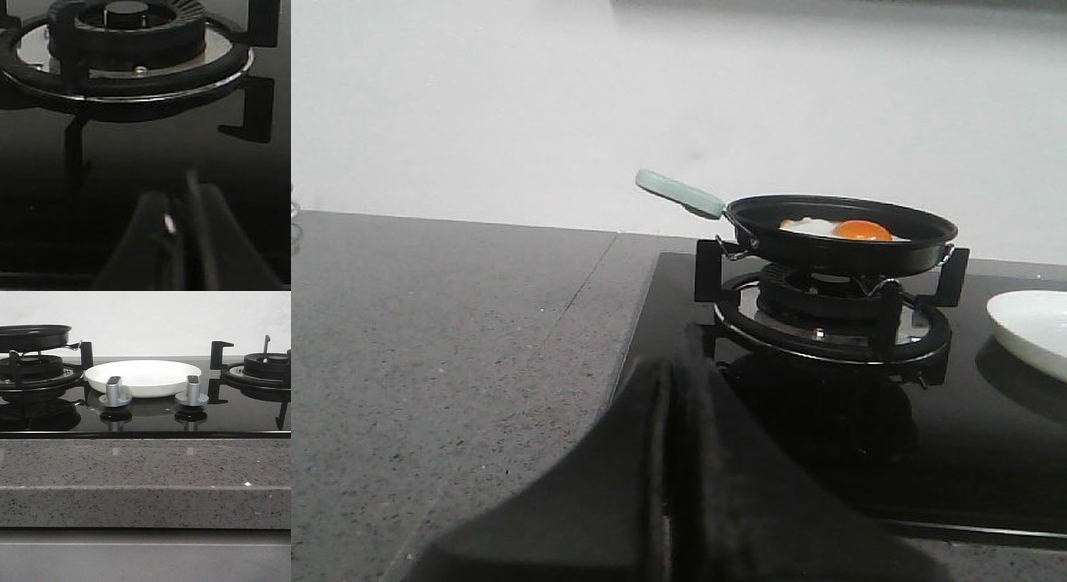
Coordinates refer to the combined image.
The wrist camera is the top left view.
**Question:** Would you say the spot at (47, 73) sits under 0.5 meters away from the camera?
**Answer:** Yes.

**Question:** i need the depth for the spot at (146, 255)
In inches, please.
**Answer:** 3

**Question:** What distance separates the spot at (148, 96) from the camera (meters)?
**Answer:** 0.39

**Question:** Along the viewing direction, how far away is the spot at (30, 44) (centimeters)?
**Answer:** 46

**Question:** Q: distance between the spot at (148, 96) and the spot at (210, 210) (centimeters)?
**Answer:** 29

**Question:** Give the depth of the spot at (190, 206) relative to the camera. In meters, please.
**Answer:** 0.10

